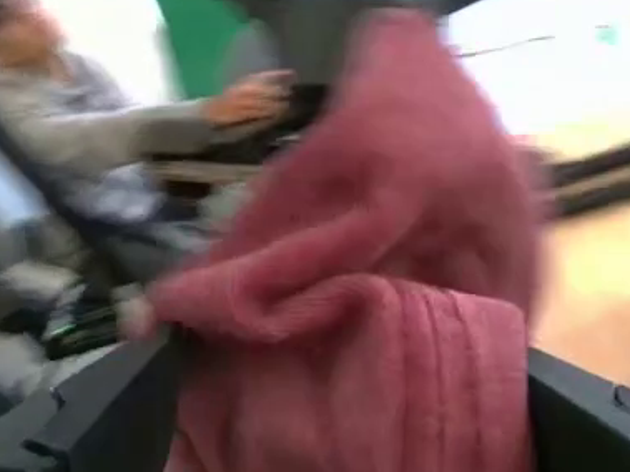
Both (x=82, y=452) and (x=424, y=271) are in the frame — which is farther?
(x=424, y=271)

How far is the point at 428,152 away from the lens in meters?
0.11

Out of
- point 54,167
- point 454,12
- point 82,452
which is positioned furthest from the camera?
point 454,12

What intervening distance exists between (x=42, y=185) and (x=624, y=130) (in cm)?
75.2

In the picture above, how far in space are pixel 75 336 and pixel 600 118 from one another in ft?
2.95

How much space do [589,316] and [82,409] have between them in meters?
0.58

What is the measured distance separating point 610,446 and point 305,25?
0.21 m

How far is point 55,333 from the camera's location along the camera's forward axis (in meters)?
0.92

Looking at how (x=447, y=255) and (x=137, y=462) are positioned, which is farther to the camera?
(x=447, y=255)

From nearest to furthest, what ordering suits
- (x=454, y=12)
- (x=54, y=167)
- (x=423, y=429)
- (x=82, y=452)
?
(x=82, y=452) → (x=423, y=429) → (x=54, y=167) → (x=454, y=12)

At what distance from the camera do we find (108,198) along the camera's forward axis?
0.72m

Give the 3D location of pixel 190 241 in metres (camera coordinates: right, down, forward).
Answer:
(-0.170, 0.008, 0.723)

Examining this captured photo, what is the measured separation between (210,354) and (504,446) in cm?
5.4

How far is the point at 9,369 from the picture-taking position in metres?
2.85

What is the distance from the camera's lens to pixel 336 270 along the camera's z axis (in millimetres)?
101

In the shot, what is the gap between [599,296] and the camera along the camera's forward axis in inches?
22.60

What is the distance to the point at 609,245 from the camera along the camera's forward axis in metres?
0.62

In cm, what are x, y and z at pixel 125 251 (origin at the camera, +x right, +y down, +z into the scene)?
(-26.9, 2.2, 74.6)

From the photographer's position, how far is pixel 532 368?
85mm

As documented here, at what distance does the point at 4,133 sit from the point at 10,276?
379 millimetres

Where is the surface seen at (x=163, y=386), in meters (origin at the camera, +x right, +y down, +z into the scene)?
(-0.025, 0.025, 0.088)

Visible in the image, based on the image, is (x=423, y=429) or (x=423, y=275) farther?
(x=423, y=275)

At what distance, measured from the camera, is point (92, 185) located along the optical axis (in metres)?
0.71
